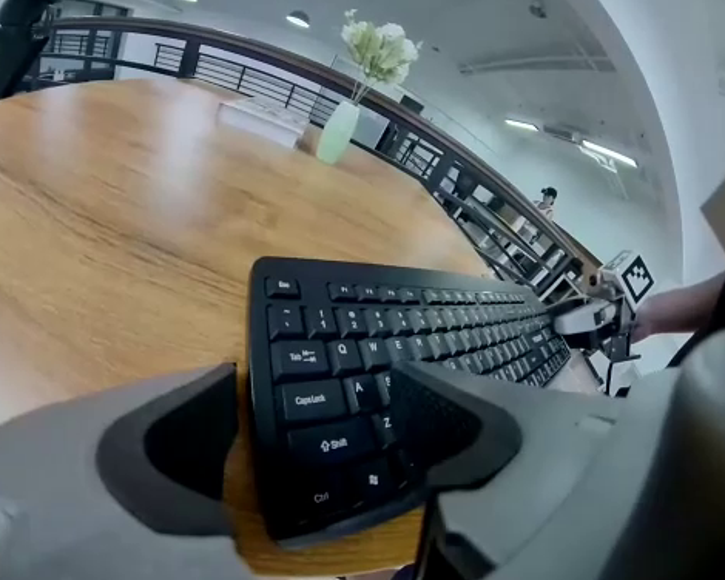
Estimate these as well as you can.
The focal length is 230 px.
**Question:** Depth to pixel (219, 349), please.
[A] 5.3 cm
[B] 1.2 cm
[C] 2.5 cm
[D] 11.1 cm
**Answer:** [D] 11.1 cm

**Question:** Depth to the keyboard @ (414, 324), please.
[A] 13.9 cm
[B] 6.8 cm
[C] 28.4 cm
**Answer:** [A] 13.9 cm

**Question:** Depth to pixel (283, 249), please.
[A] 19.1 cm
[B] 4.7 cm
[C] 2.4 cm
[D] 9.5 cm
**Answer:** [A] 19.1 cm

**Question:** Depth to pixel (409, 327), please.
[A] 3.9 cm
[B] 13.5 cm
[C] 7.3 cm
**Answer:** [B] 13.5 cm

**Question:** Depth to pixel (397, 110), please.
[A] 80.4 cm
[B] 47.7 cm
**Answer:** [A] 80.4 cm

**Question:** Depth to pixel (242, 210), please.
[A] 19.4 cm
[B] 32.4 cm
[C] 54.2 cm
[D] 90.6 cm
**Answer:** [A] 19.4 cm

